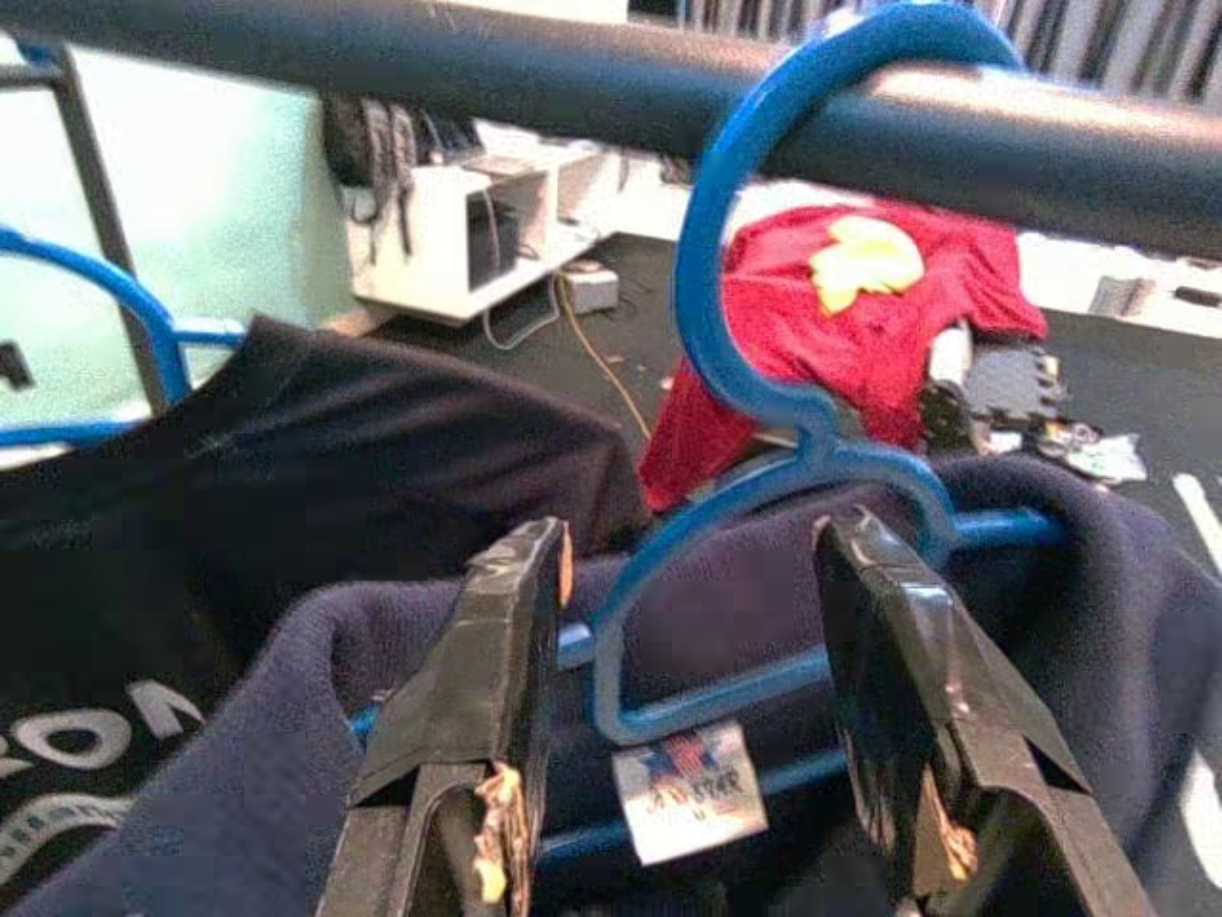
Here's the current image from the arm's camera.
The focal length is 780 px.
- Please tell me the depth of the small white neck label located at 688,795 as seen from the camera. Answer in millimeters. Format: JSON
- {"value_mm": 185}
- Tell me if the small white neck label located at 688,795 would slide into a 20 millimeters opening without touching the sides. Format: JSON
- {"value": false}
